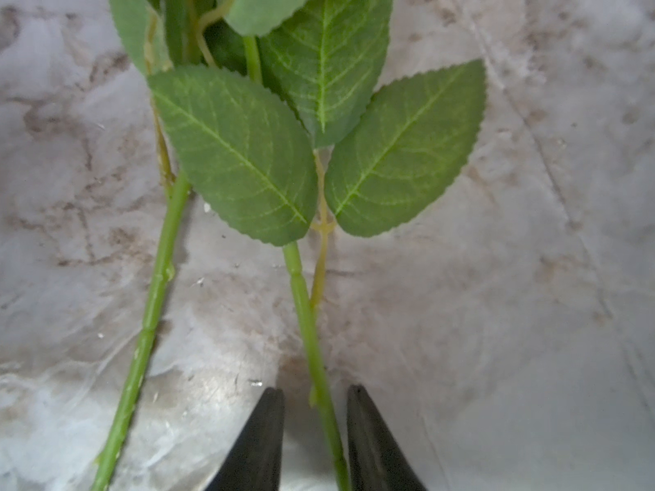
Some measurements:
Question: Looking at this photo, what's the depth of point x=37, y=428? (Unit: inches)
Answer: about 3.9 in

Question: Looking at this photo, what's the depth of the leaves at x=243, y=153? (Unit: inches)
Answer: about 2.7 in

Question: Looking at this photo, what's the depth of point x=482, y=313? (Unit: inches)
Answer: about 3.8 in

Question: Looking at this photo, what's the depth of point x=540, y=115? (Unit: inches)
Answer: about 3.8 in

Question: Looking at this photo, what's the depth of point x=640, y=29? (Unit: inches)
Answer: about 3.7 in

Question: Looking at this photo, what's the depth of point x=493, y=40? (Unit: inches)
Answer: about 3.7 in

